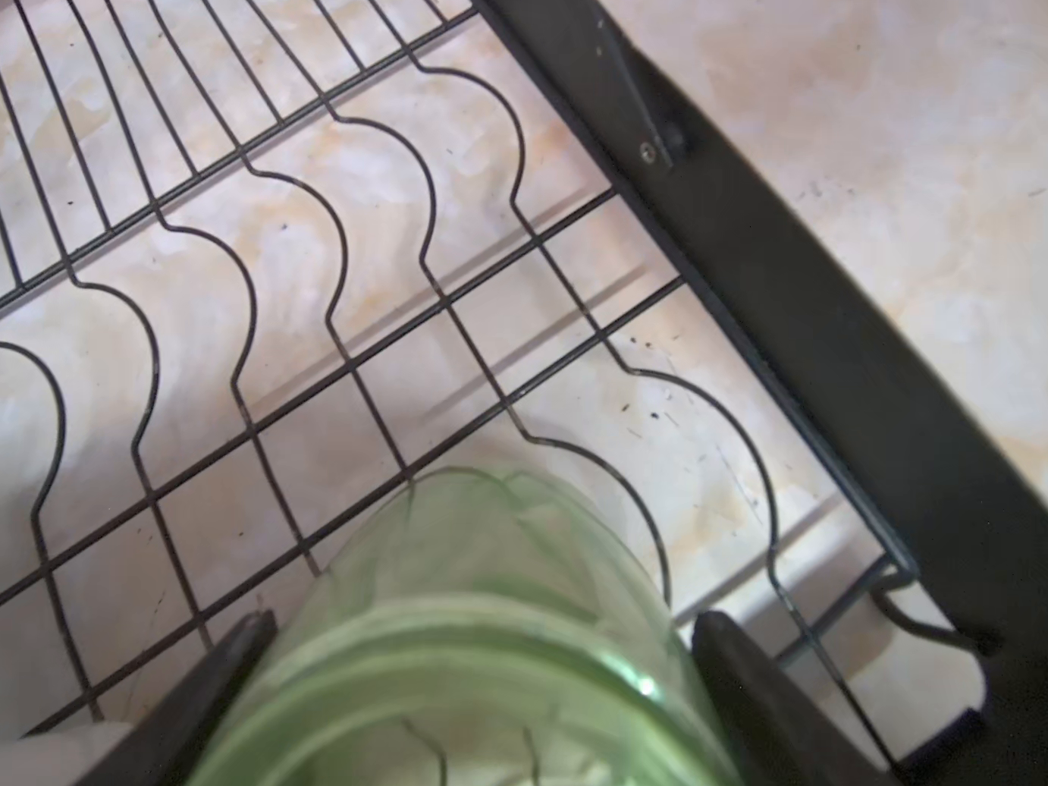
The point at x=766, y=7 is 0 millimetres above the table.
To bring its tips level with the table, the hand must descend 59 millimetres.
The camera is 165 millimetres above the table.
